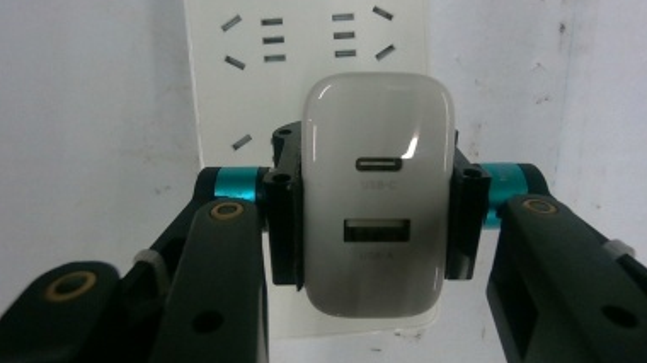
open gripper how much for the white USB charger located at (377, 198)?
Just about 3.3 centimetres.
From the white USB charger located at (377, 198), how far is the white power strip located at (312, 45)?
7.1 centimetres
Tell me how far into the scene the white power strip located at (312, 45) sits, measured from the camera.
Maybe 13.2 centimetres.
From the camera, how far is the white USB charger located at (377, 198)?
That's 8.6 centimetres.
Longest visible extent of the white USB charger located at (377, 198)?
That's around 5.8 centimetres.
